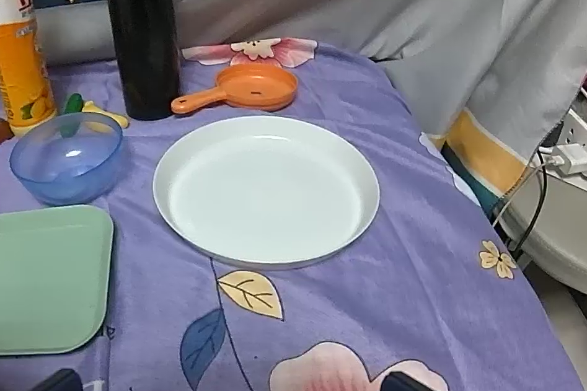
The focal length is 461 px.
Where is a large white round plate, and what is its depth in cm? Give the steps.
Pixel: (266, 189)
Endpoints: (152, 186), (379, 193)
Size in pixels = sqrt((379 - 152)^2 + (193 - 186)^2) = 227 px
Actual size ≈ 19.0 cm
Depth = focal length * actual size / size in pixels = 461 * 19.0 / 227 = 38.6 cm
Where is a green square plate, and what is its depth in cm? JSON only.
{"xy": [30, 282], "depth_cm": 33.2}
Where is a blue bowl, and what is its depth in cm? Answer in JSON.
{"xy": [66, 158], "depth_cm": 43.0}
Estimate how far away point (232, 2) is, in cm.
46.2
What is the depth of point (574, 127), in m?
0.47
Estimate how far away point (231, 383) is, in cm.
27.8
